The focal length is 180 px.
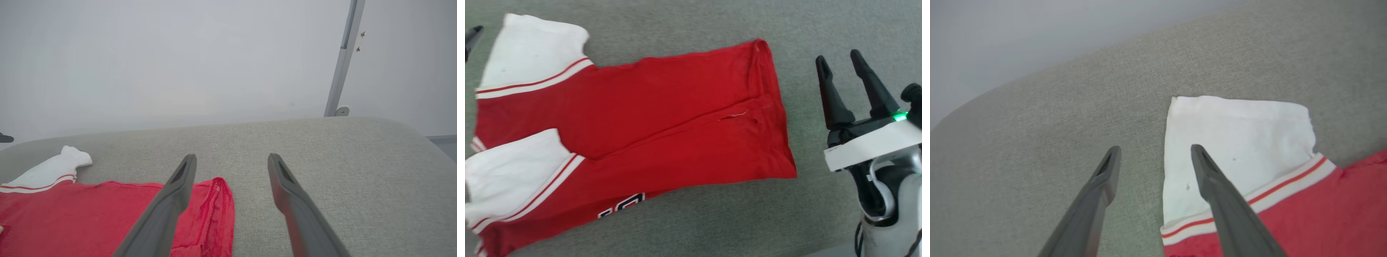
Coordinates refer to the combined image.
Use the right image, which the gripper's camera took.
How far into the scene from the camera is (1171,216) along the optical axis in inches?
6.72

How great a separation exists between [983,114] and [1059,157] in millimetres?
151

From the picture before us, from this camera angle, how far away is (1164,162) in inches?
7.26

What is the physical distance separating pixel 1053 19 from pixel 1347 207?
0.414 m

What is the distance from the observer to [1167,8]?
0.291 m

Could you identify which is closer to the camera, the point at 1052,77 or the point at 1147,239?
the point at 1147,239

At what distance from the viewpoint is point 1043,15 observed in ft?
0.808

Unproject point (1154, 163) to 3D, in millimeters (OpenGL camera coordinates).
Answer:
(-3, -43, -186)

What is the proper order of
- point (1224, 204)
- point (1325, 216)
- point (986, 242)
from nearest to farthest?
point (1224, 204) → point (1325, 216) → point (986, 242)

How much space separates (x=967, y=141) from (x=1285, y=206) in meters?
0.398

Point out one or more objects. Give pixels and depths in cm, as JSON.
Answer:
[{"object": "white sleeve", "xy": [1236, 142], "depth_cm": 17.9}]

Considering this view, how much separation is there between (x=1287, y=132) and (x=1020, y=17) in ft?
1.212

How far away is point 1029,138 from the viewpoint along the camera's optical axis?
21.7 cm

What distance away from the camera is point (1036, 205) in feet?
0.635

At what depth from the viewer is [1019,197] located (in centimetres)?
19.9

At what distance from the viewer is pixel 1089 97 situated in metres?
0.220

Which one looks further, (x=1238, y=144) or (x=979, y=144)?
(x=979, y=144)

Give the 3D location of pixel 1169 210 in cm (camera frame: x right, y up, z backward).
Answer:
(1.1, -8.7, -17.2)
